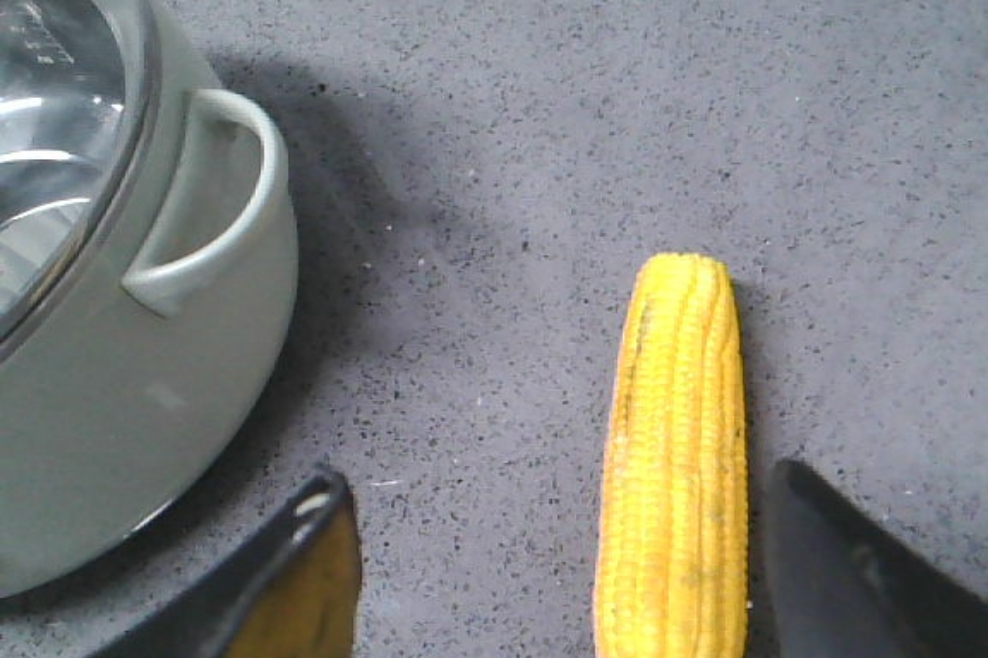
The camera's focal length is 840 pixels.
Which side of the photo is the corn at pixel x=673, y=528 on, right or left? Right.
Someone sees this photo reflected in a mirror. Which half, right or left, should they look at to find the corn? Left.
